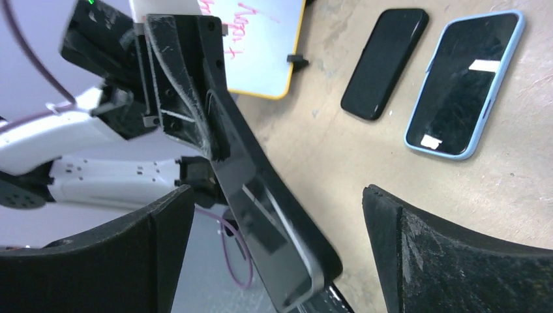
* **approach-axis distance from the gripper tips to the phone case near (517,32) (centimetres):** 17
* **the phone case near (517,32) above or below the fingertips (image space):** above
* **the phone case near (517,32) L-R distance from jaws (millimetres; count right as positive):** 221
